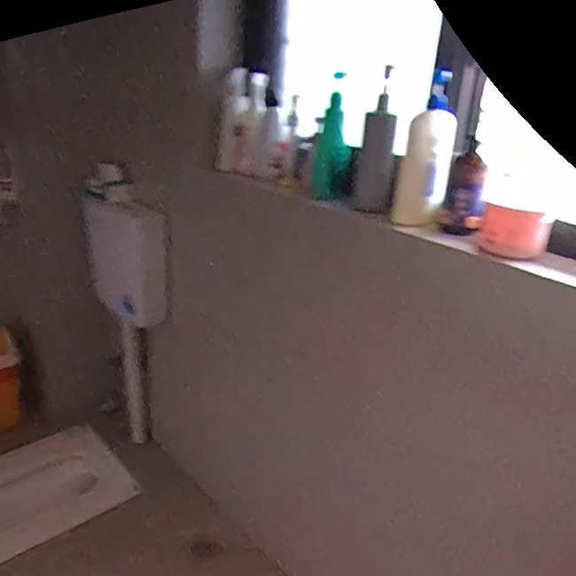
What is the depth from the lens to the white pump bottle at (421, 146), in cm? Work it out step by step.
Edge pixels: (446, 69), (412, 226)
Real span across the view ≈ 30.3 cm
Span in the image = √((446 - 412)² + (226 - 69)²) = 161 px
Focal length ≈ 520 px
Depth = focal length · real span / span in the image = 520 · 30.3 / 161 = 97.9 cm
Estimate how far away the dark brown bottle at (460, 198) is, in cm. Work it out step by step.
Edge pixels: (476, 153), (456, 235)
Real span across the view ≈ 15.7 cm
Span in the image = √((476 - 456)² + (235 - 153)²) = 84 px
Depth = focal length · real span / span in the image = 520 · 15.7 / 84 = 97.2 cm
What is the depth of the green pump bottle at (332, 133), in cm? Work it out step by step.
Edge pixels: (344, 71), (326, 200)
Real span across the view ≈ 28.8 cm
Span in the image = √((344 - 326)² + (200 - 71)²) = 130 px
Depth = focal length · real span / span in the image = 520 · 28.8 / 130 = 115.2 cm
